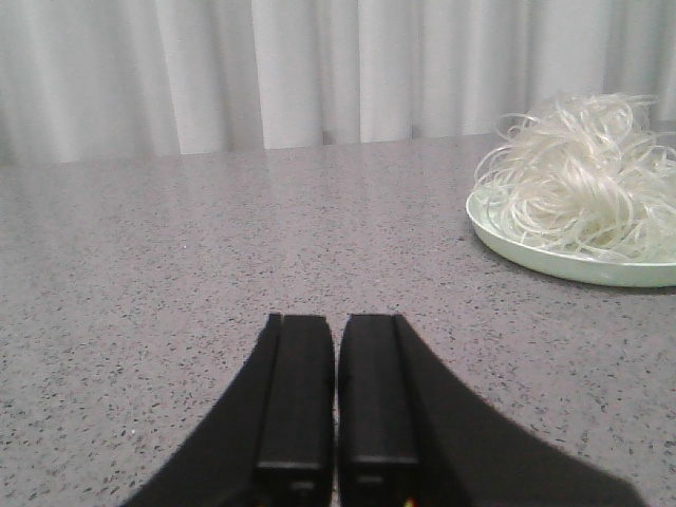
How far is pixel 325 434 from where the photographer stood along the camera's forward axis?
77 mm

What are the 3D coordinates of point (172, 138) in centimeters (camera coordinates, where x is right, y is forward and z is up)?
(-23.2, 72.5, 12.7)

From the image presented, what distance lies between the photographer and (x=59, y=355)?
282mm

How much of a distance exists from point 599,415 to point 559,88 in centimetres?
57.3

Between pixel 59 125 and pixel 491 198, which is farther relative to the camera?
pixel 59 125

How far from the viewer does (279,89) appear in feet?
2.23

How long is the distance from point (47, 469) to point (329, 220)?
0.909ft

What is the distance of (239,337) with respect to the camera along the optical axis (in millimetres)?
284

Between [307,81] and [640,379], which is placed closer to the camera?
[640,379]

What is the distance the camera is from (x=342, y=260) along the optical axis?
36.5 cm

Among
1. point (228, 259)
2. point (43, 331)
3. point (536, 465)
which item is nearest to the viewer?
point (536, 465)

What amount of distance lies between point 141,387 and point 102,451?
40 mm

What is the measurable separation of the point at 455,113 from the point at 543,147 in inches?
14.26

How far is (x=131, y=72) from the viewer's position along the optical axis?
69.5 centimetres

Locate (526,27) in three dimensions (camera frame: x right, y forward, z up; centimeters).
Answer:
(24.7, 68.6, 26.6)

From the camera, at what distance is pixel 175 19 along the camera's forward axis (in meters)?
0.64

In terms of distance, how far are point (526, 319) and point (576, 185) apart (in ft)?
0.32

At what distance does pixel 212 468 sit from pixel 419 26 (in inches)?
27.22

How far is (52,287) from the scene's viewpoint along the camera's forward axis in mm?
359

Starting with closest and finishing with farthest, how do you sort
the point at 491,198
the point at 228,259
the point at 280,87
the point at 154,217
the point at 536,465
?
the point at 536,465, the point at 228,259, the point at 491,198, the point at 154,217, the point at 280,87

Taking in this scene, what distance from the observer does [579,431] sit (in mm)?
206

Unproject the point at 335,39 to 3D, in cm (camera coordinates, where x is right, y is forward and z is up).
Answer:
(-0.5, 68.0, 24.9)
